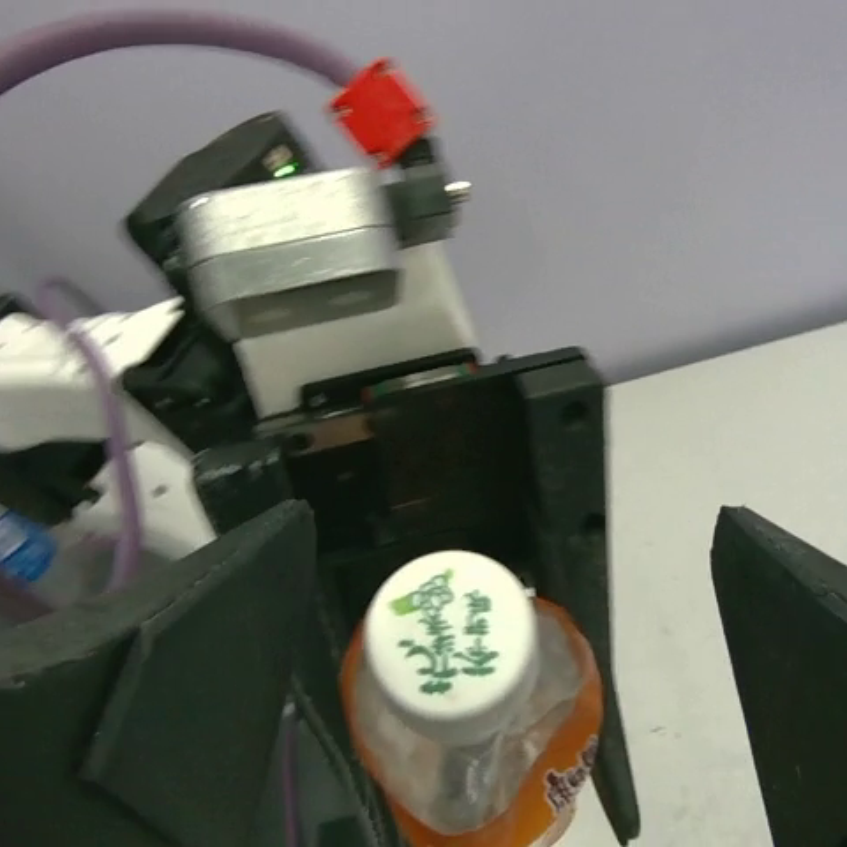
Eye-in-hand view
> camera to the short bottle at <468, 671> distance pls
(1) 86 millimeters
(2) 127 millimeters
(2)
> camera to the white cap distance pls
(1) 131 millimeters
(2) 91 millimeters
(1)
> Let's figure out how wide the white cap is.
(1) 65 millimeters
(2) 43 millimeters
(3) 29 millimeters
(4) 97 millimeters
(3)
